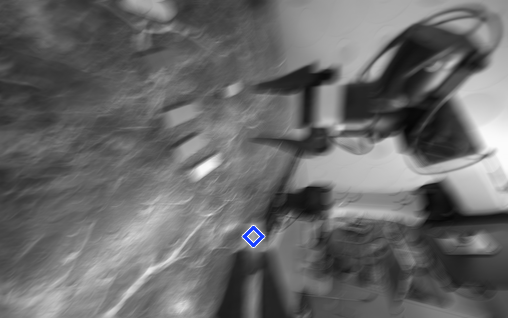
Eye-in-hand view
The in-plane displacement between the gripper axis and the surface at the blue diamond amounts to 1 mm right and 14 mm up.
